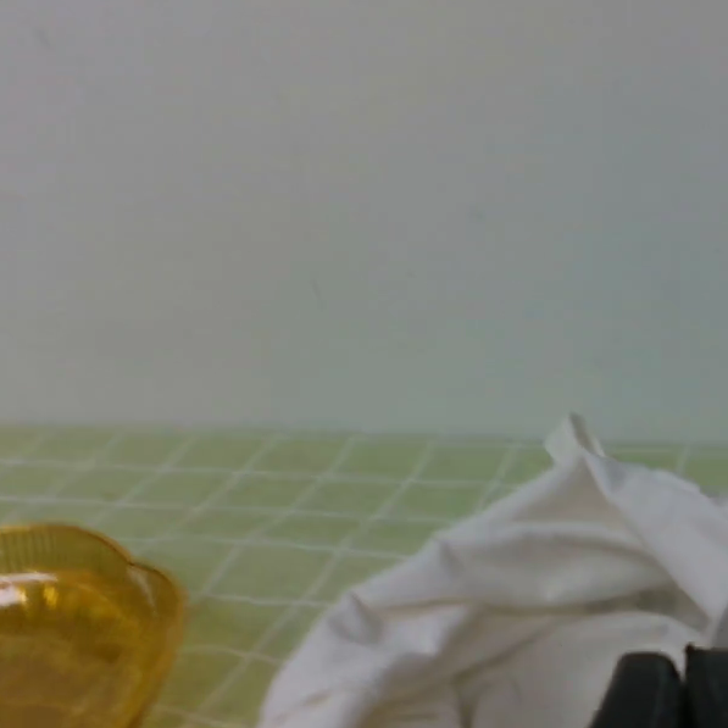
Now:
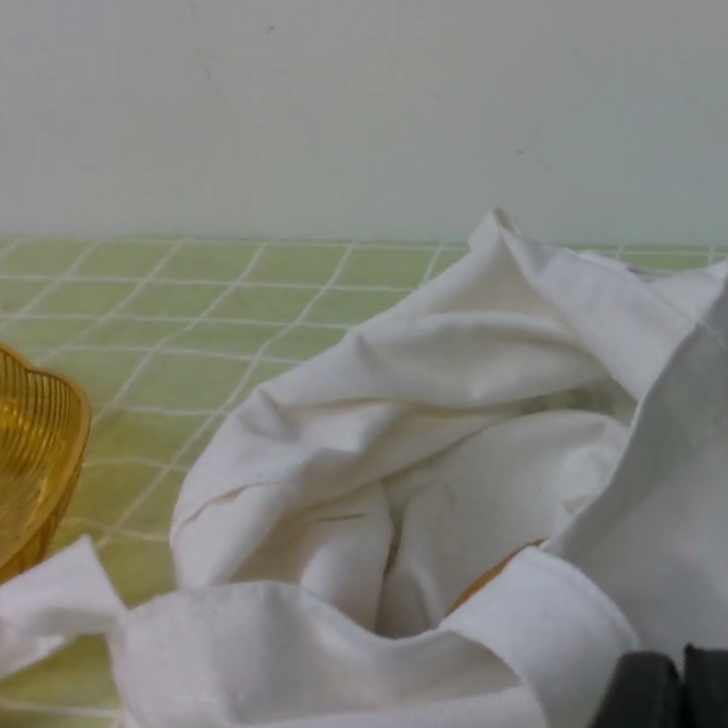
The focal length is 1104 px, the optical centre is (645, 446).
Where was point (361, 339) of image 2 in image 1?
[445, 546]
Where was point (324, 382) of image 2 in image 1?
[405, 581]
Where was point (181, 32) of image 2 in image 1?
[289, 252]
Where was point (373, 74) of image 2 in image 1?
[460, 290]
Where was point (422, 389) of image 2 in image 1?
[495, 588]
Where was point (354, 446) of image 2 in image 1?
[432, 648]
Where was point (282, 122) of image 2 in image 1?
[374, 331]
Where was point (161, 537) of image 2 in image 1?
[241, 727]
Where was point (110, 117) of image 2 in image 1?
[219, 325]
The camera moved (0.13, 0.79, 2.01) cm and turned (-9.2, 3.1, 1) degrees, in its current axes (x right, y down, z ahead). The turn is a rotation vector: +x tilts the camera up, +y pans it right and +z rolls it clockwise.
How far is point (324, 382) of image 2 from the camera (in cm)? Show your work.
Match in image 1: (405, 581)
Lens distortion: small
Corrected for the turn = (405, 581) rotated by (9.2, -3.1, -1) degrees = (344, 408)
Disparity in y = 408 - 382 = 26 px
Pixels from centre = 408 - 446 = -38 px
Depth = (focal length * move down - pixels from centre * move ahead) / disparity = (1104 * 0.79 - (-38) * 2.01) / 26 = (872.16 - (-76.38)) / 26 = 948.54 / 26 = 36.5 cm
